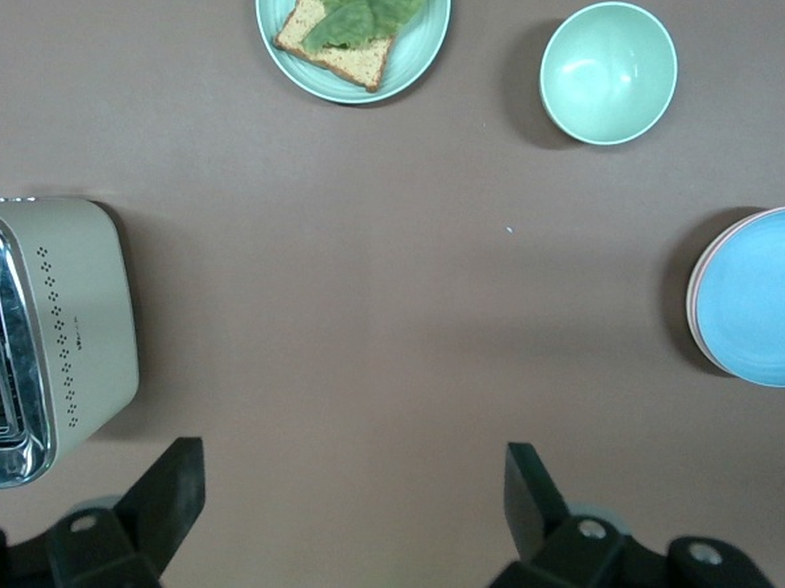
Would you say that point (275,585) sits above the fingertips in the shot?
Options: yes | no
no
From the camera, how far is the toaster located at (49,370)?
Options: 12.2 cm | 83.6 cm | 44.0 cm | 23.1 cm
44.0 cm
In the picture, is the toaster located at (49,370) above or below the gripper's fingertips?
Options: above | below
above
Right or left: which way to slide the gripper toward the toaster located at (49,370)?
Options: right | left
left
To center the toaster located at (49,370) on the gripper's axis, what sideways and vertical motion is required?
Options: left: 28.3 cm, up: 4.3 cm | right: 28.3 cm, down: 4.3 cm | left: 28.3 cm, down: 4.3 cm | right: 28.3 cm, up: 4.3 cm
left: 28.3 cm, down: 4.3 cm
